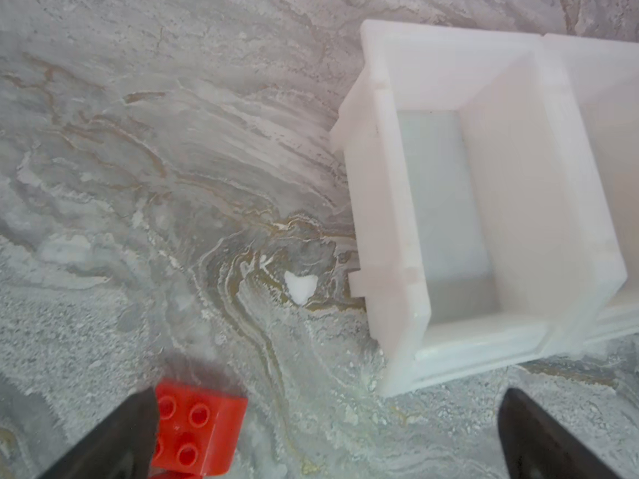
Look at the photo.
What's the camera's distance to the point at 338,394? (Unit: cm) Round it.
Estimated at 23 cm.
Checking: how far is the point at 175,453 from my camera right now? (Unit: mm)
Around 188 mm.
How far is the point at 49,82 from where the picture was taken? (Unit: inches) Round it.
8 in from the camera.
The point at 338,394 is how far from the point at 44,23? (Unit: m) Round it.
Somewhere around 0.27 m.
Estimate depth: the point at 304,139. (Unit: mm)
Its depth is about 249 mm.
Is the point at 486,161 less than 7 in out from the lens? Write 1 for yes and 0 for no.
0
